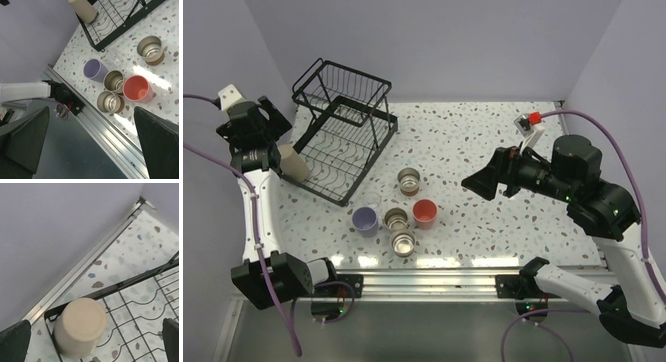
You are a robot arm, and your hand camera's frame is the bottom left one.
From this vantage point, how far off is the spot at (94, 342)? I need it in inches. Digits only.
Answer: 11.8
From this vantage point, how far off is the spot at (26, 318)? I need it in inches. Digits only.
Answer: 17.8
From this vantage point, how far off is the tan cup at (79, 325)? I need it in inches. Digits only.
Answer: 11.5
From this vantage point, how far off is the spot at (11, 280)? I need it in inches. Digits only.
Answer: 13.4
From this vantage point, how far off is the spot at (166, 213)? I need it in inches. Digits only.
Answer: 23.1
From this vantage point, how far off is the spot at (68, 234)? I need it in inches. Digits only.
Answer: 15.7
